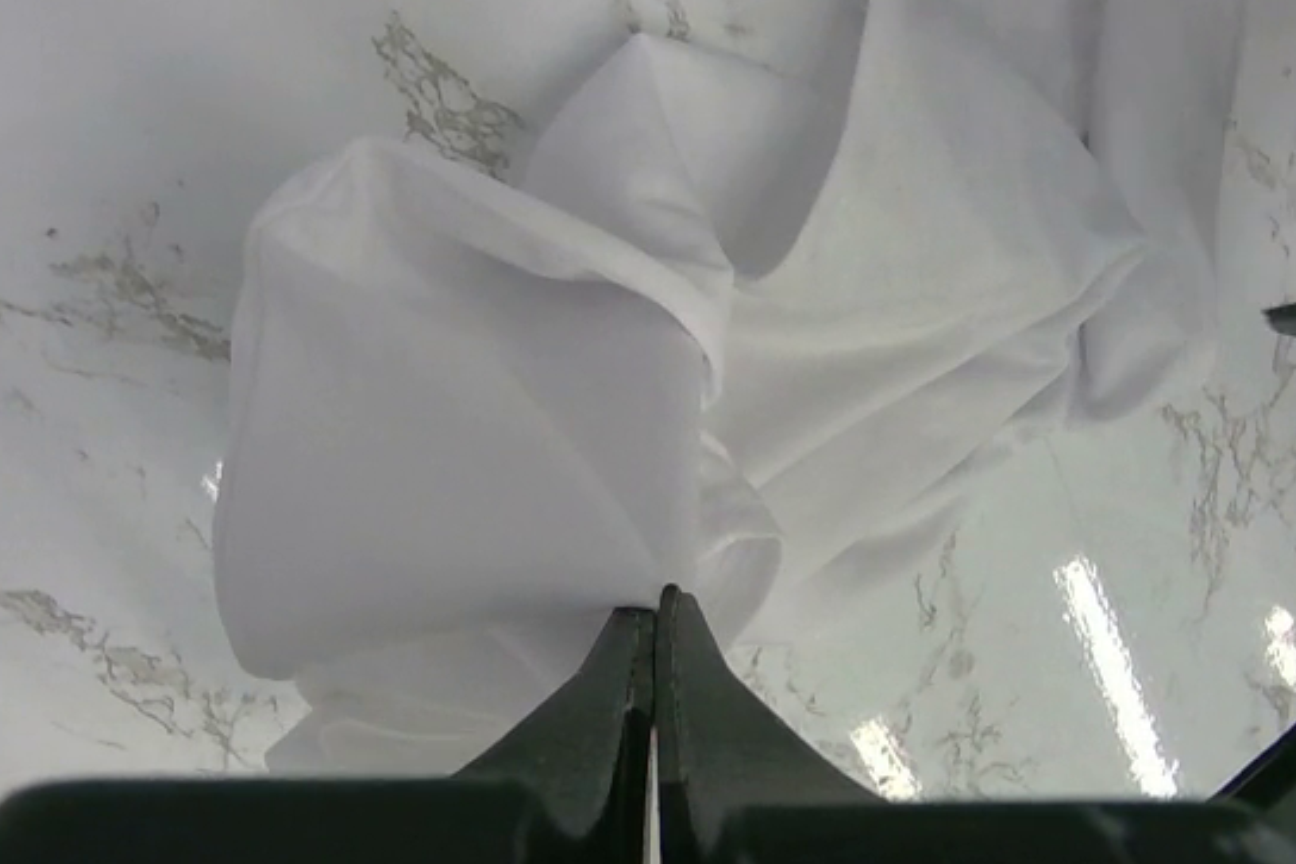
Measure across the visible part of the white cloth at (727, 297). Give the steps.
Physical size ≈ 21.7 cm
Edge pixels: (631, 44), (847, 614)
Apparent size = √((847 - 631)² + (614 - 44)²) = 610 px
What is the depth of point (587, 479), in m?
0.181
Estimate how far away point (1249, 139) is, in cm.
39.4
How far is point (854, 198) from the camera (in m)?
0.303
